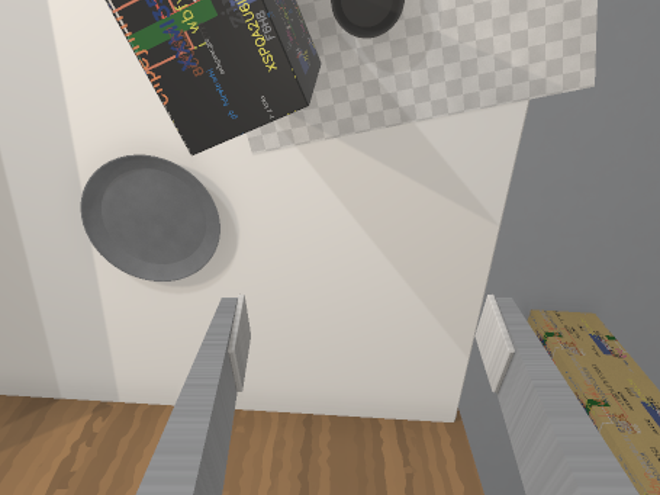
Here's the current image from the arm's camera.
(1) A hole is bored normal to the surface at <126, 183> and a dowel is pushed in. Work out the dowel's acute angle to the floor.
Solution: 90 deg
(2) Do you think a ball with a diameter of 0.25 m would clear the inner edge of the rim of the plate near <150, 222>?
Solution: no
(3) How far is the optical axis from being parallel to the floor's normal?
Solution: 28 deg
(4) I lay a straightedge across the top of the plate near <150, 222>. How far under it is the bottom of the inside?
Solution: 0.01 m
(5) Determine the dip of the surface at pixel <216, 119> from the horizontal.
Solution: 0 deg
